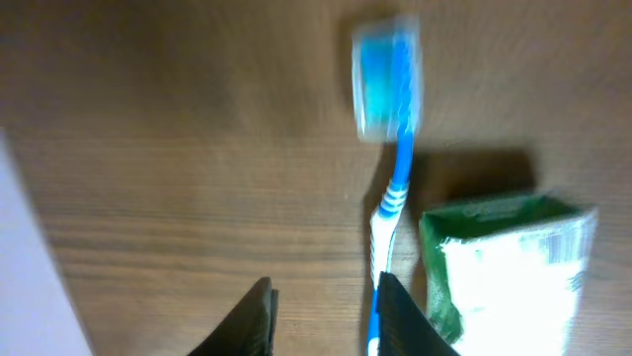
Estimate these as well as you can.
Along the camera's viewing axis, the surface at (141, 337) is 0.184 m out.
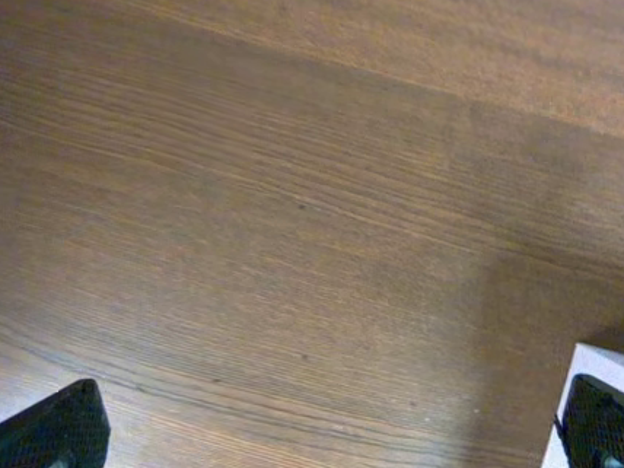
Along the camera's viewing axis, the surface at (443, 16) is 0.336 m out.
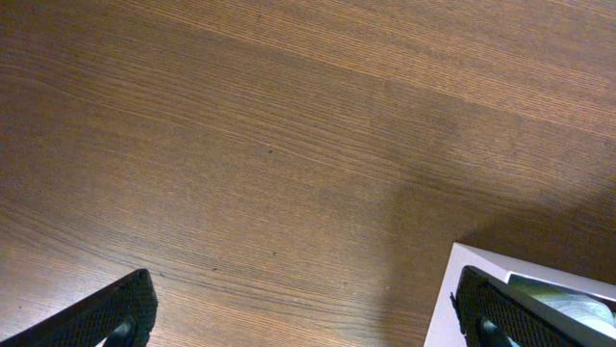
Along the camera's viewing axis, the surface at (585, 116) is 0.331 m out.
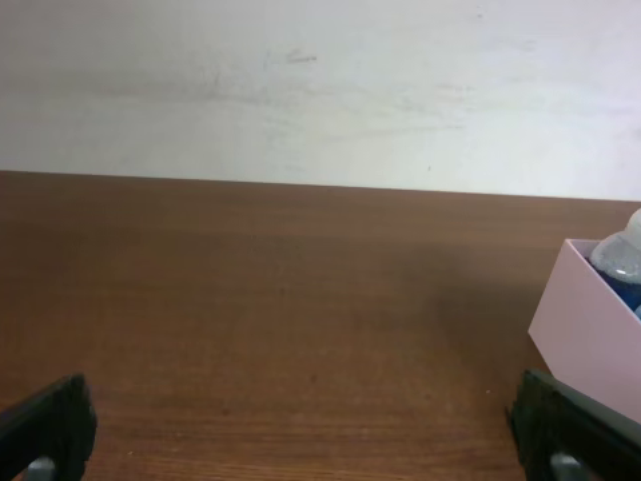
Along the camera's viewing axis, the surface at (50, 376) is 0.307 m out.
